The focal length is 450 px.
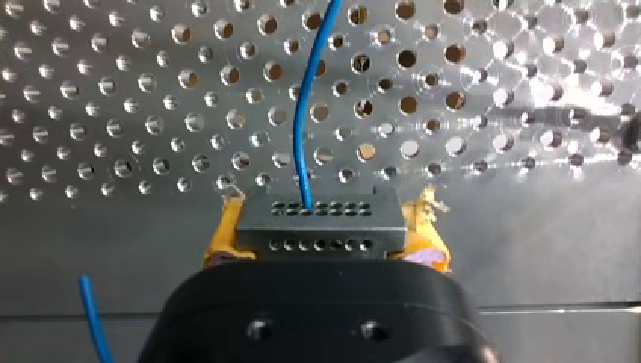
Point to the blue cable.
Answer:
[301, 114]

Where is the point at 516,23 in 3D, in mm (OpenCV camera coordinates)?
(83, -69, 191)

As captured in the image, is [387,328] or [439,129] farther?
[439,129]

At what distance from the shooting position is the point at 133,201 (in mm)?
229

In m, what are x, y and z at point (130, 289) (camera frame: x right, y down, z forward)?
(-0.099, 0.054, 0.240)

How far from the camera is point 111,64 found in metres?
0.215

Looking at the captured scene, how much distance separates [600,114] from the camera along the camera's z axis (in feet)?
0.637

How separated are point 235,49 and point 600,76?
0.159m

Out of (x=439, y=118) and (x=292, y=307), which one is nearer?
(x=292, y=307)

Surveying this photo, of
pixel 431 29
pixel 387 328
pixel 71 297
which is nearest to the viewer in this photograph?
pixel 387 328

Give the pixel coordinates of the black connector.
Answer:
[316,220]

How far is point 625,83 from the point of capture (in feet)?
0.625

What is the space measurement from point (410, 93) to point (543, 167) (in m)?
0.067

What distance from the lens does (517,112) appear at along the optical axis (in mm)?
198

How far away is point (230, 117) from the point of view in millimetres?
214

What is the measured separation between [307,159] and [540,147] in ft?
0.341

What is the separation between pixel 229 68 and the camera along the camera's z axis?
0.685ft

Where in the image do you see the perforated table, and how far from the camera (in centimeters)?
(114,91), 21.9 centimeters

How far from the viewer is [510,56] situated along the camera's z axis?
0.636 feet
